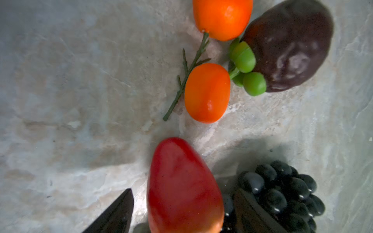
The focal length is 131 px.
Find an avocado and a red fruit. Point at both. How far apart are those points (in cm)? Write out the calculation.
Avocado: pixel (292, 44), depth ≈ 8.2 cm
Red fruit: pixel (181, 171), depth ≈ 9.4 cm
Gap in the image plane ≈ 10.5 cm
Depth gap = 9.4 - 8.2 = 1.2 cm
Distance = √(gap in the image plane² + depth gap²) = √(10.5² + 1.2²) = 10.6 cm
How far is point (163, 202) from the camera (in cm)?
8.5
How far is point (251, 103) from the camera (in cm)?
14.1
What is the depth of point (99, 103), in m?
0.10
